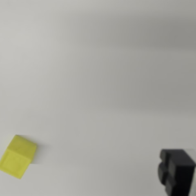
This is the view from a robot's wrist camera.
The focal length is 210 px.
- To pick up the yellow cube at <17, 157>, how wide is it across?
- Around 57 mm, I'd say.
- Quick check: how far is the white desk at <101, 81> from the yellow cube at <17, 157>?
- Around 225 mm.
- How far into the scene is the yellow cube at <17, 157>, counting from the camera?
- It's 415 mm away.
